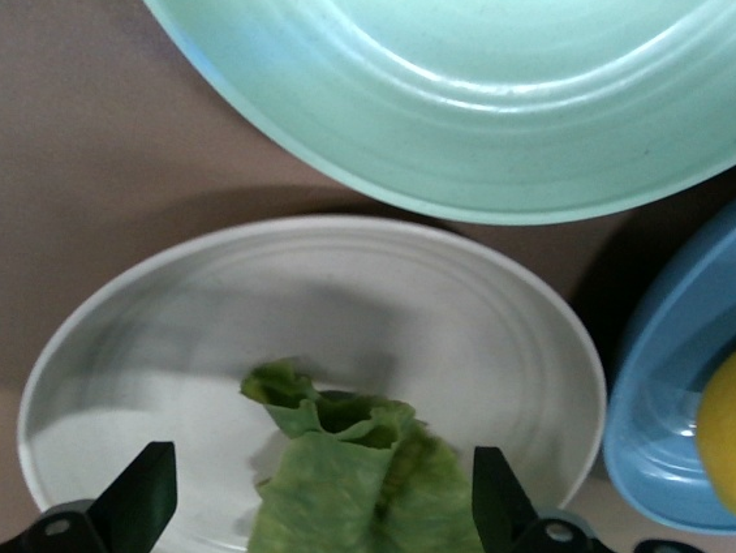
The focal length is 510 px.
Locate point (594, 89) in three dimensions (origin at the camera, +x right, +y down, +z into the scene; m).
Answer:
(0.060, -0.050, 0.135)

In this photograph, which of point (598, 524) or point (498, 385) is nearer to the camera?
point (498, 385)

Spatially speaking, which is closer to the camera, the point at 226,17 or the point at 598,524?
the point at 226,17

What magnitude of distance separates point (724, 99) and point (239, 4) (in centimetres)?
12.4

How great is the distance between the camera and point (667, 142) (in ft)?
0.442

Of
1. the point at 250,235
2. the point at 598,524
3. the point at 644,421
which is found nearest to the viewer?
the point at 250,235

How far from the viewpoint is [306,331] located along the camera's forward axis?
6.60 inches

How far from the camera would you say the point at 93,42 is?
0.121 m

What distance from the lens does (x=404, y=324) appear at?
170 mm

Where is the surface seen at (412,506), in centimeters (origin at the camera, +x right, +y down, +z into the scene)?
(1.6, 8.3, 18.2)

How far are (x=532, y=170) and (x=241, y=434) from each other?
137 mm

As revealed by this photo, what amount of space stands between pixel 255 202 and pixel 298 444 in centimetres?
8.9

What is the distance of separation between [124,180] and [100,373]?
6.8cm

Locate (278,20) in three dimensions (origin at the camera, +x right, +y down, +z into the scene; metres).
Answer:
(-0.020, -0.056, 0.110)

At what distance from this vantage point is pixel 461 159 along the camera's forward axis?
0.431 ft

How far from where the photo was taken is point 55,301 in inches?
6.11

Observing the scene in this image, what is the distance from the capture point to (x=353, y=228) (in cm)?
13.7

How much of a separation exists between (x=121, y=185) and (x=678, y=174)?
150mm

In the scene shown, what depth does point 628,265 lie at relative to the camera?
173 millimetres

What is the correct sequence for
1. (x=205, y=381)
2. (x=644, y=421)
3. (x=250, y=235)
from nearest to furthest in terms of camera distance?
(x=250, y=235) < (x=205, y=381) < (x=644, y=421)

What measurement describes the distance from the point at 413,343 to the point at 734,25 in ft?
0.410

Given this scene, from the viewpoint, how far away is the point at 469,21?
0.124m

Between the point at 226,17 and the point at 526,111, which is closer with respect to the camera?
the point at 226,17
